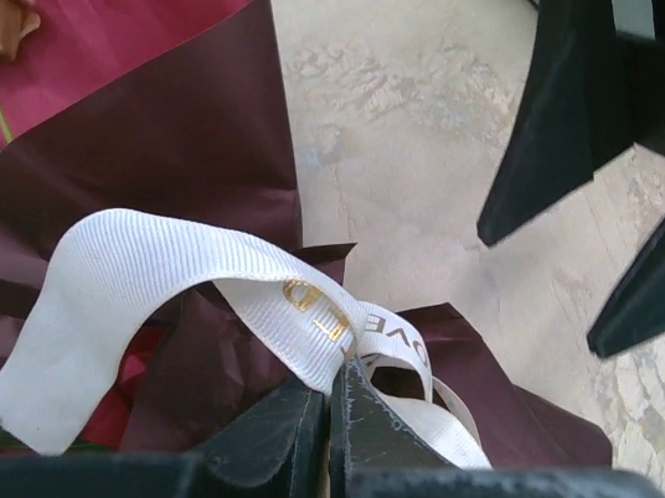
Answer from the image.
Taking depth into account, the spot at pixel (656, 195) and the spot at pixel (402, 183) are 24.8 cm apart.
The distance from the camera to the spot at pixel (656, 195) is 43.2 cm.
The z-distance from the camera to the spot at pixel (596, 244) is 38.0 cm.
